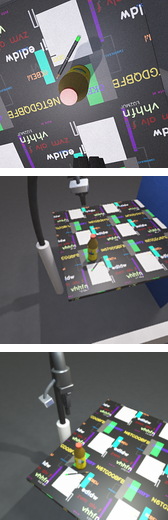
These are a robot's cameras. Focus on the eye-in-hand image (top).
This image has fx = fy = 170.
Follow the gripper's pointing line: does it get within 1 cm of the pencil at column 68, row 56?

No

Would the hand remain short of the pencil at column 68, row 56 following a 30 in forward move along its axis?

No

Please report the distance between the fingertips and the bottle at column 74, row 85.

8.4 in

